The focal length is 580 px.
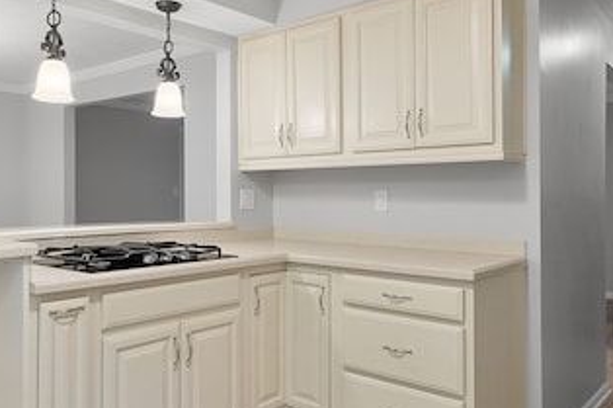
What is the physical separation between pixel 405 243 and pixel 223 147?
1.23m

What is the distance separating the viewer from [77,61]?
512cm

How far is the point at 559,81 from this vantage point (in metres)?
2.96

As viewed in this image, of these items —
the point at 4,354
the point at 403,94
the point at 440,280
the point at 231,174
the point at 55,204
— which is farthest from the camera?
the point at 55,204

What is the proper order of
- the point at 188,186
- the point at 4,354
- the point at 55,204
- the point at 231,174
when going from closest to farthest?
the point at 4,354 < the point at 231,174 < the point at 188,186 < the point at 55,204

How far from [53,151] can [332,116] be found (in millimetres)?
3967

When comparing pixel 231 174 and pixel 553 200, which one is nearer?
pixel 553 200

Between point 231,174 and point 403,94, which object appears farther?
point 231,174

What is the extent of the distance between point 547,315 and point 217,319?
1527 millimetres

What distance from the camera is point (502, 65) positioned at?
2.52 metres

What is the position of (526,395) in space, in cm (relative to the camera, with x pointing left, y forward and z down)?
(-99, 279, 87)

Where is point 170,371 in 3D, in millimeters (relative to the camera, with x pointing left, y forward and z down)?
(545, 2291, 664)

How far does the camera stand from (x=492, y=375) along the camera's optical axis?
2.46 metres

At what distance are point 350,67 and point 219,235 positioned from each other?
1214mm

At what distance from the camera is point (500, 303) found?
2.55 metres

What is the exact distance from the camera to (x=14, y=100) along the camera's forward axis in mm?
6029

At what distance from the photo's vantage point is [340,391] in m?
2.66

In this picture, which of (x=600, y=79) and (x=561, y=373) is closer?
(x=561, y=373)

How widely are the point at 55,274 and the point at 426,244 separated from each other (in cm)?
186

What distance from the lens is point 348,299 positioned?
261 centimetres

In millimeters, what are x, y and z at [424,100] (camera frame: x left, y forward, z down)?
(-532, 2710, -479)

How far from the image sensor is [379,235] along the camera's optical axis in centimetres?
326

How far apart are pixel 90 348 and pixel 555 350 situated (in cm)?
215
